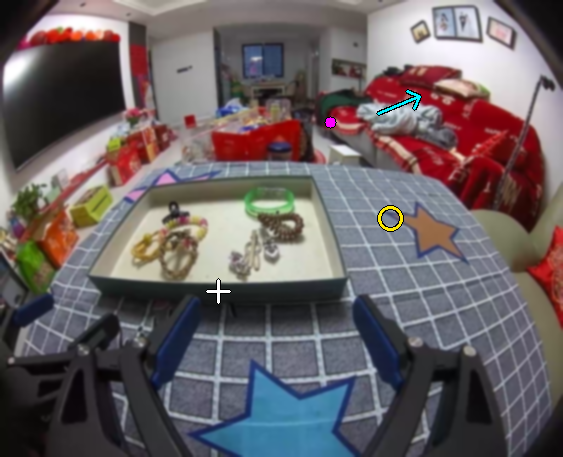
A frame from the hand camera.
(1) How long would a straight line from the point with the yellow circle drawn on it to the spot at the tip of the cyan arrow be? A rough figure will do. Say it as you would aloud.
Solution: two thousand fifteen millimetres
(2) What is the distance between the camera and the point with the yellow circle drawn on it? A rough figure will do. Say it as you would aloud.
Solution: three hundred seven millimetres
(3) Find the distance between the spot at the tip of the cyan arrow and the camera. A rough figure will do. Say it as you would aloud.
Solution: one thousand three hundred thirty millimetres
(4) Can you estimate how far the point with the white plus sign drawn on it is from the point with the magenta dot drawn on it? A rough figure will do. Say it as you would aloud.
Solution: two thousand four hundred ninety-four millimetres
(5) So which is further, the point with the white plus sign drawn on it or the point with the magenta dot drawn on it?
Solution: the point with the magenta dot drawn on it
